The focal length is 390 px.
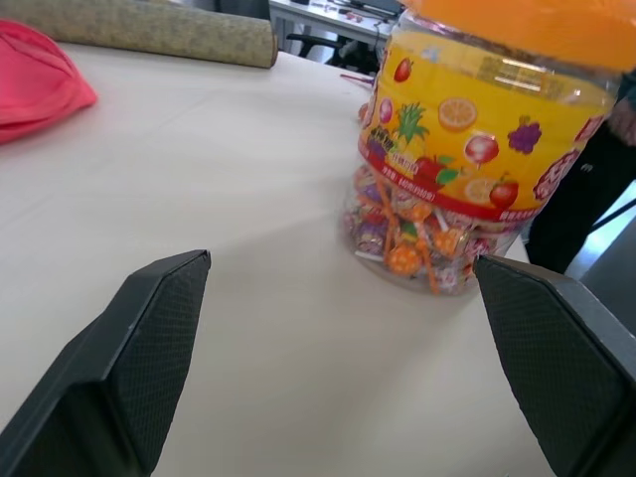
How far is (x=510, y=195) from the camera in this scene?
199 mm

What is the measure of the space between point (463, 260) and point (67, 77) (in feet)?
1.429

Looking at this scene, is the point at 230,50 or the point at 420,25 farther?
the point at 230,50

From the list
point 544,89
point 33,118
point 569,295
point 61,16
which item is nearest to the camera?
point 569,295

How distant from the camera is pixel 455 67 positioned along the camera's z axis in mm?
174

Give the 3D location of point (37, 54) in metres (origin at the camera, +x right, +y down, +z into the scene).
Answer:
(-0.314, -0.208, 0.433)

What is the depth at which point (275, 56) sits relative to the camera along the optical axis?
0.634 metres

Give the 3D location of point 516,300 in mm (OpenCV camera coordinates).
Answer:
(42, 13, 82)

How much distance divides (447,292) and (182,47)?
53.6 cm

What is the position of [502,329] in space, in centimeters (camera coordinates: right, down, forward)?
(4.2, 2.1, 8.9)

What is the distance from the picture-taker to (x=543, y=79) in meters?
0.164

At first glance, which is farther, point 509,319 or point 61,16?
point 61,16

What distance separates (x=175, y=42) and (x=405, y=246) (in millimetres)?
514

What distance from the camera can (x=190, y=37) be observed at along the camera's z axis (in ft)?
1.893

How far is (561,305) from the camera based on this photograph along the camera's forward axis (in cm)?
6.8

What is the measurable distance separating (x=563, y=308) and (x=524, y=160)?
0.141m

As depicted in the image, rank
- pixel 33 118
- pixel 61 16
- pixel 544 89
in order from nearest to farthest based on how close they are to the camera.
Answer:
pixel 544 89 < pixel 33 118 < pixel 61 16

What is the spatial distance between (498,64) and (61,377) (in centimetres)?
18.5

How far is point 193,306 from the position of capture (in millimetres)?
89

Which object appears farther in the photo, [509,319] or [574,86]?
[574,86]

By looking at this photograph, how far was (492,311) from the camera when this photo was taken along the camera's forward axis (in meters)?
0.095

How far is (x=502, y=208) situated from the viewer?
204 mm

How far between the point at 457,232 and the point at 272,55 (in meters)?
0.522
